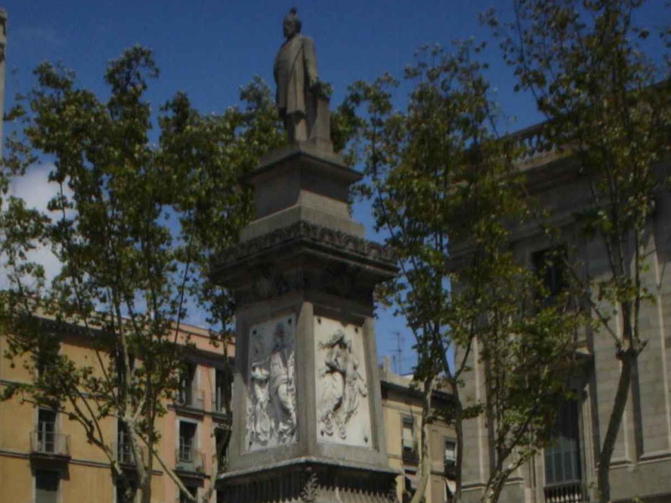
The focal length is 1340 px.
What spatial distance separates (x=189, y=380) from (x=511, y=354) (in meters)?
26.8

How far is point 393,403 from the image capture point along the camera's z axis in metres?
58.5

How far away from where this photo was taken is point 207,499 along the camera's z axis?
26217 millimetres

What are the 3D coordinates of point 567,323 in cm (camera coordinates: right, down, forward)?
(419, 130, 2430)

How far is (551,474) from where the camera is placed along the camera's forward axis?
31.0 m

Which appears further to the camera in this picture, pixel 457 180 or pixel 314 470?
pixel 457 180

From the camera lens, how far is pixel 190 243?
2718 cm

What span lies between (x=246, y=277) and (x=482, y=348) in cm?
1677

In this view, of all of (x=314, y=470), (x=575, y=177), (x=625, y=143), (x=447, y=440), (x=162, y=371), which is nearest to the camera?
(x=314, y=470)

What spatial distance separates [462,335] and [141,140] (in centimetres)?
752

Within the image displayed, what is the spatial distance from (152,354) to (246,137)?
16.2ft

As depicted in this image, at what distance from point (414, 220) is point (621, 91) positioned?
5190 mm

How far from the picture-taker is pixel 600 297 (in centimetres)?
2223

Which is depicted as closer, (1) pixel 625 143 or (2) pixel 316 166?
(2) pixel 316 166

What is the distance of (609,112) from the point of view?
74.7 feet

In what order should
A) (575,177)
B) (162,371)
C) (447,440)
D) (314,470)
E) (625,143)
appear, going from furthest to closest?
1. (447,440)
2. (575,177)
3. (162,371)
4. (625,143)
5. (314,470)

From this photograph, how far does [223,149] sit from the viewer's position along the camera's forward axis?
89.4ft

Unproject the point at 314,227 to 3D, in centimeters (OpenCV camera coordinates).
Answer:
(-23, -26, 1455)

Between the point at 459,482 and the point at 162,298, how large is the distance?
23.4ft

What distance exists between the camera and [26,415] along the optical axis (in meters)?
45.4

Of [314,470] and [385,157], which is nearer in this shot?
[314,470]

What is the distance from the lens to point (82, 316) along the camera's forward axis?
26.8m

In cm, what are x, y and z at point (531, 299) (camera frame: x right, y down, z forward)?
(427, 105, 2937)
